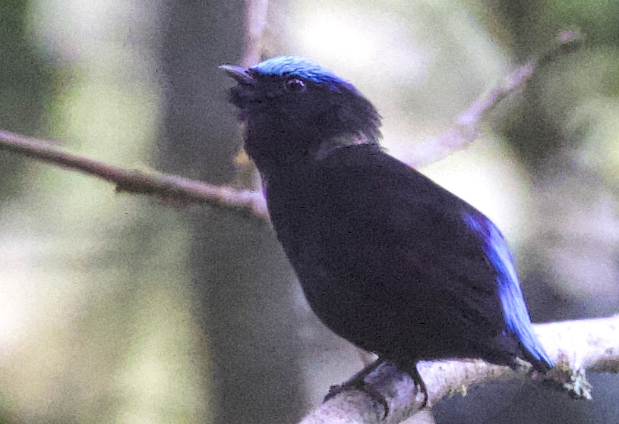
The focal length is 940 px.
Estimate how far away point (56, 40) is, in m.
0.22
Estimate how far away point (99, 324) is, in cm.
21.4
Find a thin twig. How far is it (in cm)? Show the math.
Position in the image: (488, 104)
Edge pixels: (412, 166), (576, 32)
Apparent size = sqrt((576 - 412)^2 + (166 - 32)^2) = 212 px
Actual size: about 5.3 cm
Distance from the camera = focal length * actual size / apparent size = 940 * 5.3 / 212 = 23.5 cm
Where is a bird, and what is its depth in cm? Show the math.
Position in the image: (377, 229)
Edge pixels: (235, 65), (541, 372)
Apparent size = sqrt((541 - 235)^2 + (372 - 65)^2) = 433 px
Actual size: about 9.5 cm
Distance from the camera = focal length * actual size / apparent size = 940 * 9.5 / 433 = 20.6 cm
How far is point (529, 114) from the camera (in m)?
0.24
